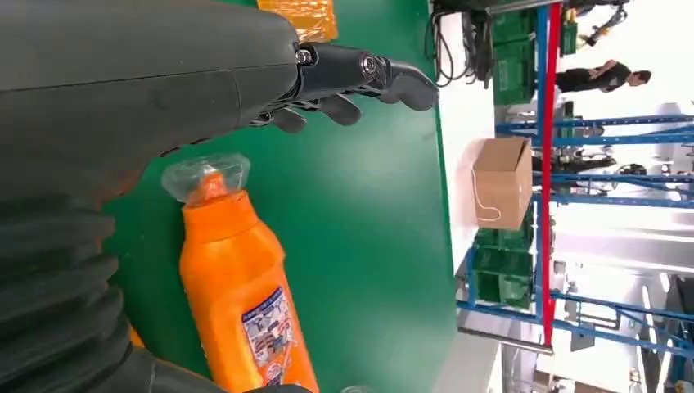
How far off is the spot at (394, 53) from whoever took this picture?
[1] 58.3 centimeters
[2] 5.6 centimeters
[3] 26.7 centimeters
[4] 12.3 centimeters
1
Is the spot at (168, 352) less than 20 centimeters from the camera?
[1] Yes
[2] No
2
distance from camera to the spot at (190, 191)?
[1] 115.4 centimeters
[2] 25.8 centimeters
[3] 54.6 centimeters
2
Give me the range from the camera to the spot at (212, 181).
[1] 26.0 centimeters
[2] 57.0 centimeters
1
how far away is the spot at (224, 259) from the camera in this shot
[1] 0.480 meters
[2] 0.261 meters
2
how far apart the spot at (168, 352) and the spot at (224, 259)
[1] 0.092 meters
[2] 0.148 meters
1
